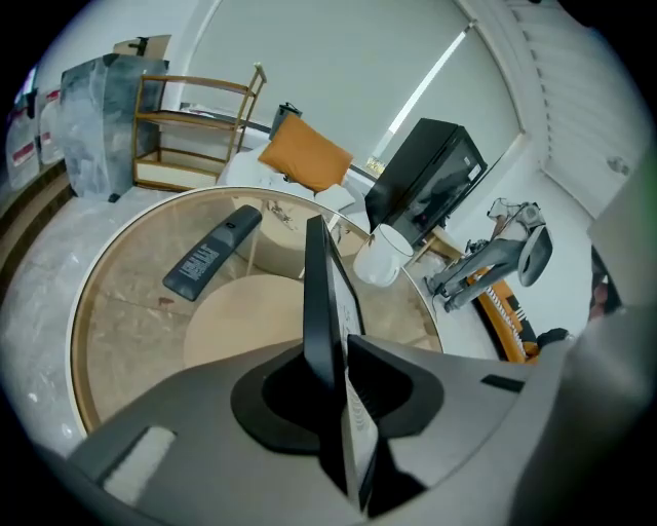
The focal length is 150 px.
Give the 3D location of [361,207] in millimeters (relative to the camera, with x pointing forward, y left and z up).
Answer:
(1024, -214, 378)

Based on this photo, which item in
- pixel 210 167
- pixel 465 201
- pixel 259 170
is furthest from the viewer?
pixel 465 201

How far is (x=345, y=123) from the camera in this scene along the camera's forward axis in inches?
39.72

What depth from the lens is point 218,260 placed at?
0.528ft

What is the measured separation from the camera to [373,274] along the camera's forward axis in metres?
0.246

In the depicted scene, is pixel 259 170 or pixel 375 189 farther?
pixel 375 189

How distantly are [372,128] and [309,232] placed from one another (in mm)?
1496

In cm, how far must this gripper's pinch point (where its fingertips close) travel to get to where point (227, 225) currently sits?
20.2

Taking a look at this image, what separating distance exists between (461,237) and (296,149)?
2505 mm

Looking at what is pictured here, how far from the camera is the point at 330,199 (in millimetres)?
930

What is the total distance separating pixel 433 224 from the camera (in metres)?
0.927

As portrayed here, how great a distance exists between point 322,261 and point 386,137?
1593mm

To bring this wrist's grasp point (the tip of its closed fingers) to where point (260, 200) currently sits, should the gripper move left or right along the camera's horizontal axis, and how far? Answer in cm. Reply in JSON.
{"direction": "left", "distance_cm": 16.7}

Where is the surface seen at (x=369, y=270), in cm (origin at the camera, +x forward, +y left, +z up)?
(24.9, -6.3, -1.5)

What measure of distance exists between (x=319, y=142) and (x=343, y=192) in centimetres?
36.4

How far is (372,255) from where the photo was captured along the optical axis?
0.240 metres

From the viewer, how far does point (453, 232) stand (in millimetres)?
2023

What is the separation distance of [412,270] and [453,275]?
0.401 metres

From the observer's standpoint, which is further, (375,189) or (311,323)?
(375,189)

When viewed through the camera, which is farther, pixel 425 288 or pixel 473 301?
pixel 473 301

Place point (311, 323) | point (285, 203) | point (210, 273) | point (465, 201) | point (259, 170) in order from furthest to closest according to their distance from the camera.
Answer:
1. point (465, 201)
2. point (259, 170)
3. point (285, 203)
4. point (210, 273)
5. point (311, 323)

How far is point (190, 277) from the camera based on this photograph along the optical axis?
130 mm

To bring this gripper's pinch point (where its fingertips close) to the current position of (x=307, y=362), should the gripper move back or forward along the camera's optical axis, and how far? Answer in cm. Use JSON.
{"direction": "back", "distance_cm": 4.0}

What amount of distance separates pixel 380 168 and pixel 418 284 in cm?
119.9

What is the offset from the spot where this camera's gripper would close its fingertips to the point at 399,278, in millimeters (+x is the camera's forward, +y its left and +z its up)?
(260, -166, 10)

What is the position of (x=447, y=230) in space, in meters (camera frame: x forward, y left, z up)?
(2.082, -1.828, 0.490)

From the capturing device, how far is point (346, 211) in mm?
979
